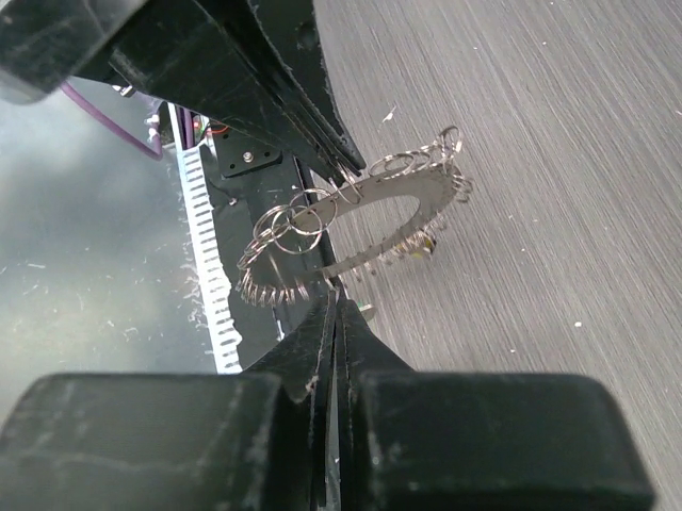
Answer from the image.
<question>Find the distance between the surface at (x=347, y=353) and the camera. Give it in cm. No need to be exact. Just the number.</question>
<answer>9</answer>
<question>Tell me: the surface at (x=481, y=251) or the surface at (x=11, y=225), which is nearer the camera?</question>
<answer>surface at (x=481, y=251)</answer>
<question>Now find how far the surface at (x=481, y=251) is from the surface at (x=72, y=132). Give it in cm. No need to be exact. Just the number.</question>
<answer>50</answer>
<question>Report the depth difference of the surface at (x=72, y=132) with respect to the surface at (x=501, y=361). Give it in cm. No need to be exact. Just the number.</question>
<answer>14</answer>
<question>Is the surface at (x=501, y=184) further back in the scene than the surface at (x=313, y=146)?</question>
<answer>Yes.</answer>
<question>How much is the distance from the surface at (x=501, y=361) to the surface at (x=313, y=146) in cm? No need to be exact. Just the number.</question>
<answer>29</answer>
